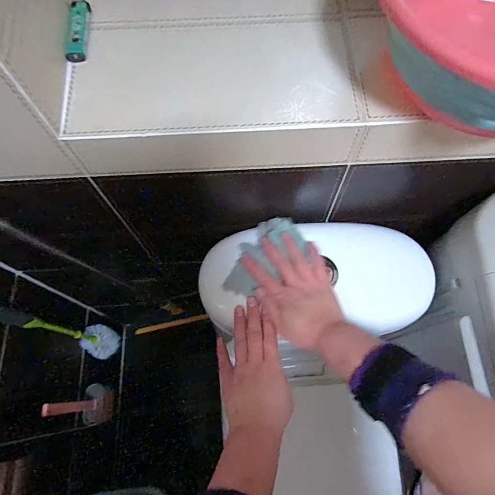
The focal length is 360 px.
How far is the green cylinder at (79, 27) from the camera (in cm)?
39.0
